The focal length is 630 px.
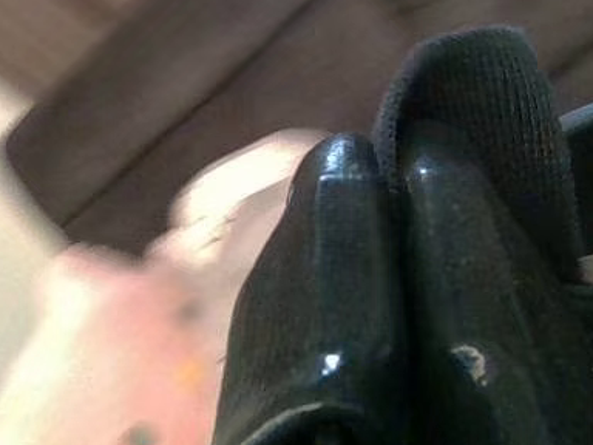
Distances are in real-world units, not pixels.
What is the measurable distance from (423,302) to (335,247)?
0.033ft

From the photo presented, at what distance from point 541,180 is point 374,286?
0.042 metres

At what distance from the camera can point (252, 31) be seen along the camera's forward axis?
38.22 inches

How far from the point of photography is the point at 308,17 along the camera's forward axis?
3.091 ft

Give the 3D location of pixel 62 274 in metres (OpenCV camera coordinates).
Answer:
(-0.372, 0.080, 1.029)

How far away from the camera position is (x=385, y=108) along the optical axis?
3.85 inches

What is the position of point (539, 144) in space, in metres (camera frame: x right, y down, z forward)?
(0.036, -0.012, 0.091)

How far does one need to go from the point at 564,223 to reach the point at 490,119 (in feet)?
0.062

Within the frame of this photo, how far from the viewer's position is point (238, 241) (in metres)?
0.769

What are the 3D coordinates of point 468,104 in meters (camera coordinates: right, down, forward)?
(0.027, -0.018, 0.096)

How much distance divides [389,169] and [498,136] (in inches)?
0.73

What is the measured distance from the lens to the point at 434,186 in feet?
0.253

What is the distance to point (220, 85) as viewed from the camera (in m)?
1.026

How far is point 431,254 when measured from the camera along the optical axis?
0.065 meters

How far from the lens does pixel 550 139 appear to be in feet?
0.299

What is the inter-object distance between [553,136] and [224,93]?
971 millimetres

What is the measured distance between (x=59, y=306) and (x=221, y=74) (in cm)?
43.6

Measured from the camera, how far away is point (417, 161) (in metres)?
0.086
